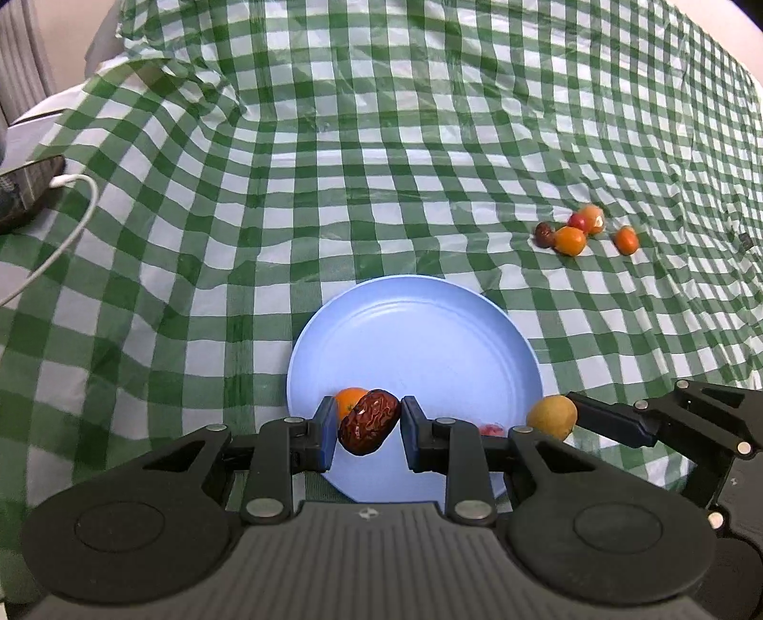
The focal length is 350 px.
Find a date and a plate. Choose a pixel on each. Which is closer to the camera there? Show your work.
Date: pixel (368, 421), depth ≈ 13.2 cm
Plate: pixel (429, 329), depth ≈ 30.2 cm
Compare the depths: 13.2 < 30.2
Answer: date
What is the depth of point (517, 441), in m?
0.091
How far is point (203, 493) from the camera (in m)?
0.061
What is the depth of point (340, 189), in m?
0.409
